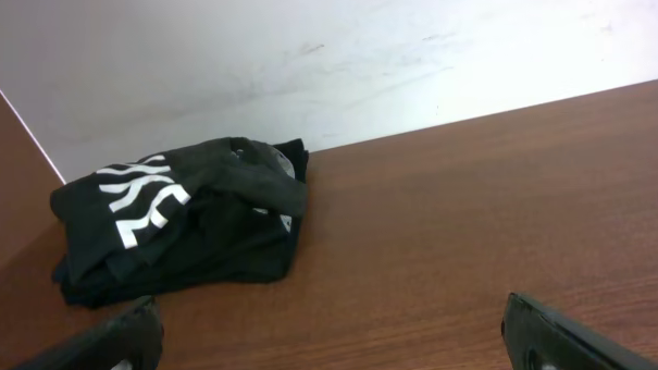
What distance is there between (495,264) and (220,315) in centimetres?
26.6

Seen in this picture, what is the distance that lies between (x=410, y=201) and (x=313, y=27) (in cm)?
30.8

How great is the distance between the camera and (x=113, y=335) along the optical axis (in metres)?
0.075

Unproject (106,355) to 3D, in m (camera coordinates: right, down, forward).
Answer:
(-0.046, 0.035, 0.073)

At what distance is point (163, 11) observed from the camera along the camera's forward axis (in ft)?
1.752

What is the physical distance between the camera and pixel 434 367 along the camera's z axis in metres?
0.249

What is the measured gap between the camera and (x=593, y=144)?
452 millimetres

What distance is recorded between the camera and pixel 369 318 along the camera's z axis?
30.1 cm

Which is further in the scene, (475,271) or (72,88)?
(72,88)

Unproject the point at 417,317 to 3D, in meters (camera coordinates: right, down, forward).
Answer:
(0.074, 0.110, 0.291)

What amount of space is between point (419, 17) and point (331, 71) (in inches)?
6.12

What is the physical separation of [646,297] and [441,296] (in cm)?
14.9

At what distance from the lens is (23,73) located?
1.919 feet

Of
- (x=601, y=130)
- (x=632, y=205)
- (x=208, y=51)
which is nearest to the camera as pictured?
(x=632, y=205)

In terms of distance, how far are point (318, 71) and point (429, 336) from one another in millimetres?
438

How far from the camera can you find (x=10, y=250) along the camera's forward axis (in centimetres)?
57.5

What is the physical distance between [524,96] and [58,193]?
2.278 ft

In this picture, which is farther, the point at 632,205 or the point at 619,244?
the point at 632,205

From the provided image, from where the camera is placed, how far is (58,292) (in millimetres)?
443

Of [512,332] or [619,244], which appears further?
[619,244]

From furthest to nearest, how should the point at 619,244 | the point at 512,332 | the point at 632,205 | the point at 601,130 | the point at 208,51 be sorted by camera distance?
1. the point at 208,51
2. the point at 601,130
3. the point at 632,205
4. the point at 619,244
5. the point at 512,332

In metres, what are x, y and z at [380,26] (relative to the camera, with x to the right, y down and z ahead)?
(0.078, -0.242, 0.540)

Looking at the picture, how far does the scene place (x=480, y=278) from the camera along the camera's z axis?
31.0cm
